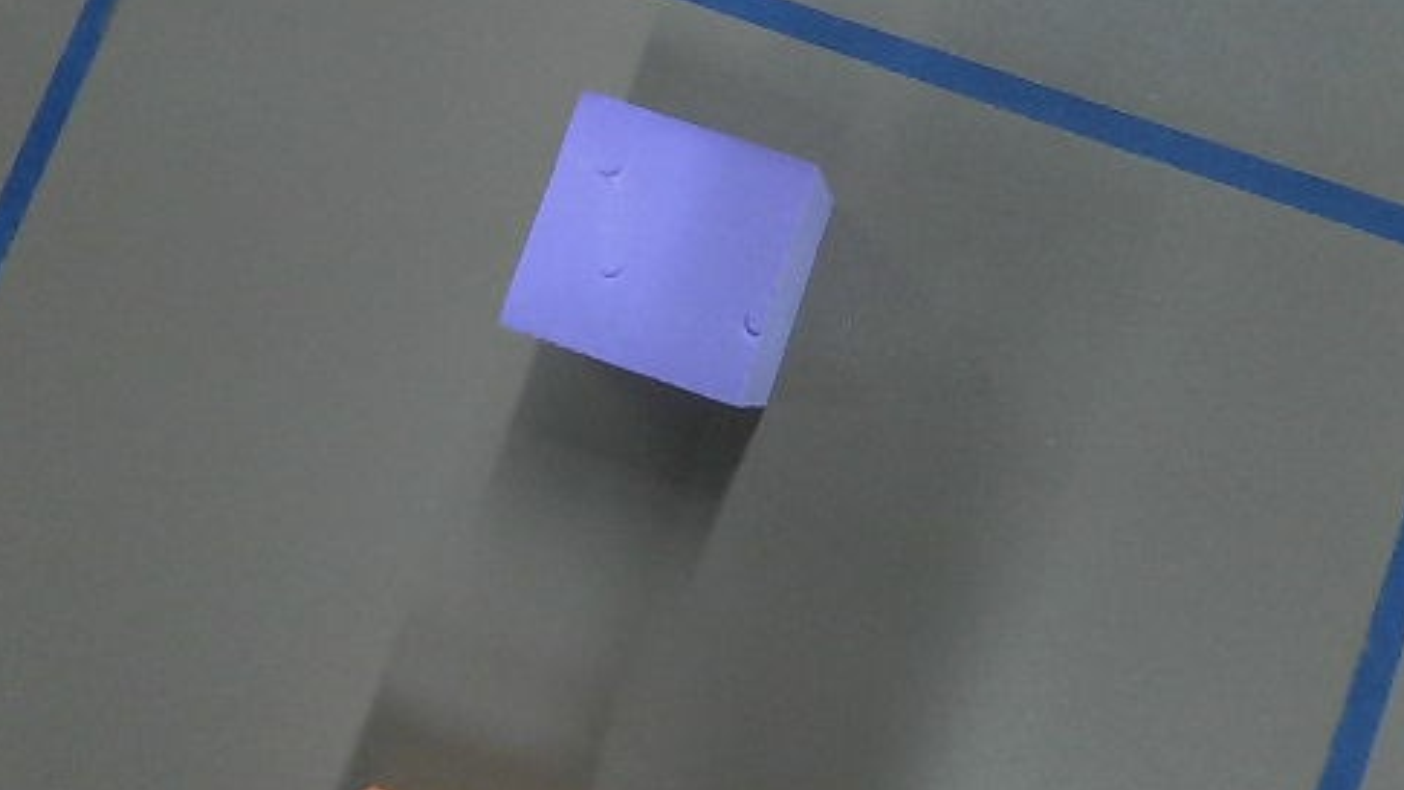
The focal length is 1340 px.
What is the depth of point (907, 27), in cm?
38.0
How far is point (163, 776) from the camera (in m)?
0.368
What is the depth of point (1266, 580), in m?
0.353
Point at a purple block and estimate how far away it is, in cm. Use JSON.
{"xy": [675, 232], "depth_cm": 31.6}
